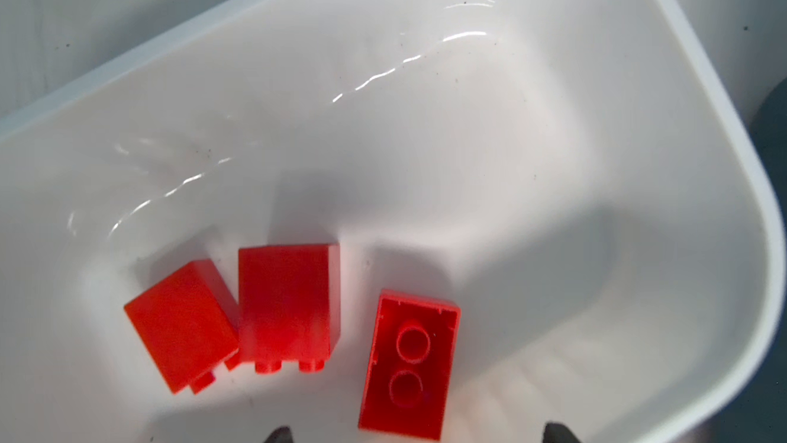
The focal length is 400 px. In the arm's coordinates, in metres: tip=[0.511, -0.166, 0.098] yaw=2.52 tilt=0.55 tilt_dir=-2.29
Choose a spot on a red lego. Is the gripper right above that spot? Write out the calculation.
Red lego: at (414, 334)
Spot straight below the gripper: (405, 366)
Error right in the image ~ 0.003 m
Error up in the image ~ 0.011 m
Image right, in the arm's axes = (cos(yaw), sin(yaw)) = (cos(2.52), sin(2.52)) = (-0.813, 0.582)
Image up, in the arm's axes = (-sin(yaw), cos(yaw)) = (-0.582, -0.813)
Move = error right * image right + error up * image up = 0.003 * (-0.813, 0.582) + 0.011 * (-0.582, -0.813) = (-0.009, -0.007) m
Target = tip + move = (0.511, -0.166) + (-0.009, -0.007) = (0.502, -0.173) m
Distance to move = sqrt((-0.009)**2 + (-0.007)**2) = 0.011 m
Lined up (within 0.02 m)? 0.011 < 0.02, so yes
